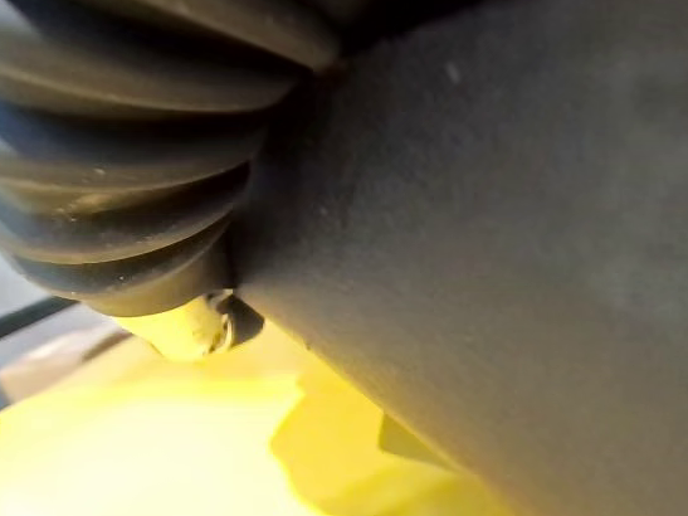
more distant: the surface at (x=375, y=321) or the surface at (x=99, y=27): the surface at (x=375, y=321)
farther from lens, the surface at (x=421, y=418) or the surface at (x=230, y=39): the surface at (x=421, y=418)
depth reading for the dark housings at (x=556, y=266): 4.3 cm
